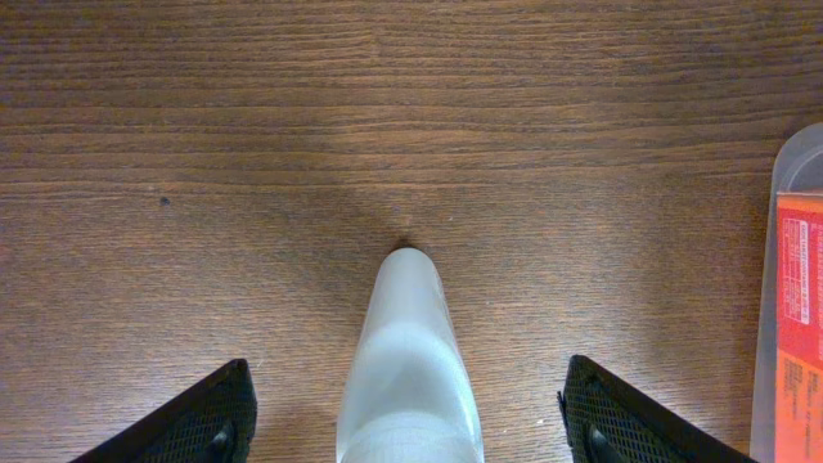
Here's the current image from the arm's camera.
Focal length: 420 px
**Question:** What planar move lines the claw up with the orange box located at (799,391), no forward motion? (Unit: cm) Round it. Leave out the unit. Use signs: + is right and down.
**Answer:** +16, +6

**Question:** Along the approach direction, how far is the orange box past the fingertips? (Unit: cm) Round it. Leave out the unit.
**Answer:** 5

